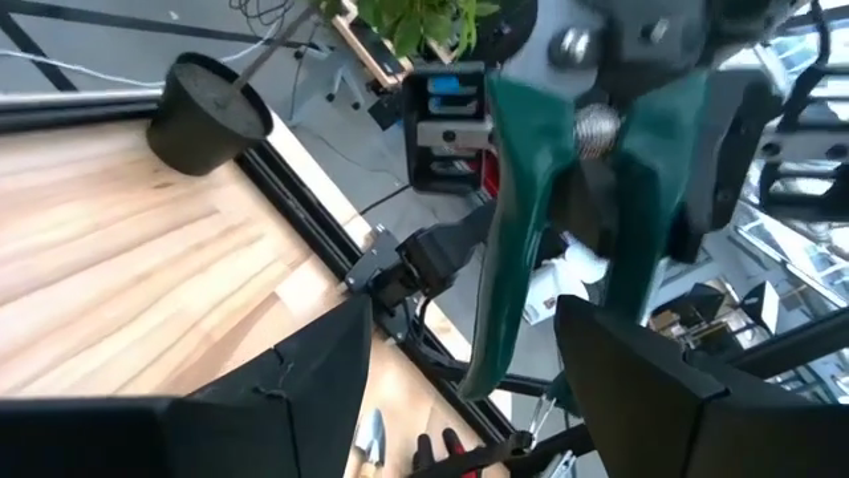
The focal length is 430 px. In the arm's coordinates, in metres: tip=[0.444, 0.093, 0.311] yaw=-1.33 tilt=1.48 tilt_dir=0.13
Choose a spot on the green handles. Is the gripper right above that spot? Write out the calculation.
Green handles: pixel (511, 266)
Going straight down, the gripper lands: below the image
Gap right in the image ≈ -0.003 m
Gap up in the image ≈ 0.006 m
Image right, in the arm's axes = (cos(yaw), sin(yaw)) = (cos(-1.33), sin(-1.33)) = (0.238, -0.971)
Image up, in the arm's axes = (-sin(yaw), cos(yaw)) = (0.971, 0.238)
Move = gap right · image right + gap up · image up = -0.003 · (0.238, -0.971) + 0.006 · (0.971, 0.238) = (0.005, 0.004) m
Goal = tip + move = (0.444, 0.093) + (0.005, 0.004) = (0.449, 0.097) m
Distance to move = √(0.005² + 0.004²) = 0.006 m
Lined up (within 0.02 m)? 0.006 < 0.02, so yes
